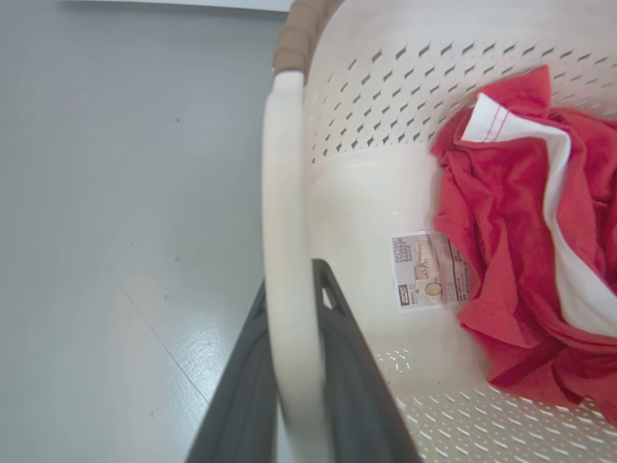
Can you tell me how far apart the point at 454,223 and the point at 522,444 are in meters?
0.139

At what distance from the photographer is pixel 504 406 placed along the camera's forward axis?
20.2cm

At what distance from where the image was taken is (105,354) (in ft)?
0.686

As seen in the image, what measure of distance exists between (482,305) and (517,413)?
0.076 m

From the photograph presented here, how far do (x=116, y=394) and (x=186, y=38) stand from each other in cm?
26.0

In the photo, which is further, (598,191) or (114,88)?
(114,88)

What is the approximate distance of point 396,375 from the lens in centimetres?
22.3

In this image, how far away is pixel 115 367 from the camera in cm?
20.9

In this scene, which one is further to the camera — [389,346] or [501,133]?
[389,346]

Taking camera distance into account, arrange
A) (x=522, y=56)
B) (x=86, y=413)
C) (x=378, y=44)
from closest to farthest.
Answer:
(x=378, y=44) → (x=522, y=56) → (x=86, y=413)

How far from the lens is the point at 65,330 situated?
207 millimetres

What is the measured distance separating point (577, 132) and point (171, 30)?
0.288 m

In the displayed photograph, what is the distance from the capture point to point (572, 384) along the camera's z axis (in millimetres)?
184

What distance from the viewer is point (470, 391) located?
8.54 inches

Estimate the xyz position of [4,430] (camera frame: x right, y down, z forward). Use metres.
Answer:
(-0.204, 0.133, 0.195)

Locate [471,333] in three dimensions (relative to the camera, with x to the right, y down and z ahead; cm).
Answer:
(11.3, 7.1, 21.7)

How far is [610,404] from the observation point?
0.170m

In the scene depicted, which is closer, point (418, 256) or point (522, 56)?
point (522, 56)

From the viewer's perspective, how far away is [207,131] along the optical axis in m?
0.234

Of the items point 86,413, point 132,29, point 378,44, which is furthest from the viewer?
point 132,29

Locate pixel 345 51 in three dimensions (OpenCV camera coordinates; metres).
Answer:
(0.017, -0.082, 0.147)

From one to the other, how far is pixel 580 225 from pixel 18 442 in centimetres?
37.9

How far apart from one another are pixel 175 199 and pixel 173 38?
0.121m
